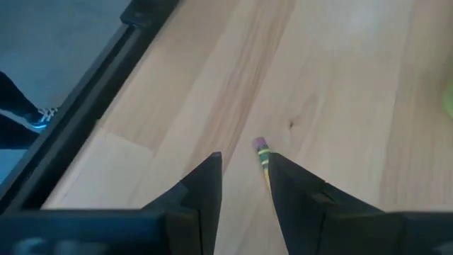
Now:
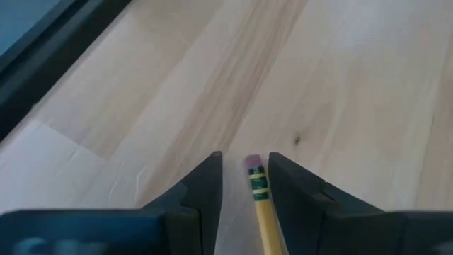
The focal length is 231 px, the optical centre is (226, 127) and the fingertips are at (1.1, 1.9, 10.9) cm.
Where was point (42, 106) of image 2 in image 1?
[106, 119]
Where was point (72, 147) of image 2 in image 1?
[130, 147]
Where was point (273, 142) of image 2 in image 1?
[273, 127]
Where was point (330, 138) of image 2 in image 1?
[316, 122]
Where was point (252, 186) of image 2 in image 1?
[261, 160]
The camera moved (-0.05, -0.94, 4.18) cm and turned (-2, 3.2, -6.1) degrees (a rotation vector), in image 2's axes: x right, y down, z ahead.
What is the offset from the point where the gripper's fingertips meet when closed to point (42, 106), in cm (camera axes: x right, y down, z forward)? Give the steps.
Match in image 1: (106, 119)
Lens distortion: small
Without the rotation = (106, 119) rotated by (2, -3.2, 6.1) degrees = (91, 97)
Shift in x = 91 − 42 = 49 px
Pixels from centre = 91 − 226 = -135 px
Depth = (focal length × move right − pixels from centre × move ahead) ÷ shift = (231 × (-0.05) − (-135) × 4.18) ÷ 49 = (-11.55 − (-564.3)) ÷ 49 = 552.75 ÷ 49 = 11.3 cm
Right of the camera = (x − centre x) × depth ÷ focal length = (42 − 226) × 11.3 ÷ 231 = -9.0 cm
Down from the camera = (y − centre y) × depth ÷ focal length = (106 − 127) × 11.3 ÷ 231 = -1.0 cm
From the fingertips = (right, down, depth) − fingertips = (-9.0, -1.0, 11.3) − (1.1, 1.9, 10.9) = (-10.1, -2.9, 0.4) cm
Would closing now pinch that exact spot? no
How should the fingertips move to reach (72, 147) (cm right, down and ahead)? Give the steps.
Match in image 1: (130, 147)
Lens distortion: small
Without the rotation = (130, 147) rotated by (2, -3.2, 6.1) degrees = (113, 128)
Shift in x = 113 − 72 = 41 px
Pixels from centre = 113 − 226 = -113 px
Depth = (focal length × move right − pixels from centre × move ahead) ÷ shift = (231 × (-0.05) − (-113) × 4.18) ÷ 41 = (-11.55 − (-472.34)) ÷ 41 = 460.79 ÷ 41 = 11.2 cm
Right of the camera = (x − centre x) × depth ÷ focal length = (72 − 226) × 11.2 ÷ 231 = -7.5 cm
Down from the camera = (y − centre y) × depth ÷ focal length = (147 − 127) × 11.2 ÷ 231 = 1.0 cm
From the fingertips = (right, down, depth) − fingertips = (-7.5, 1.0, 11.2) − (1.1, 1.9, 10.9) = (-8.6, -0.9, 0.3) cm
Would closing now pinch that exact spot? no
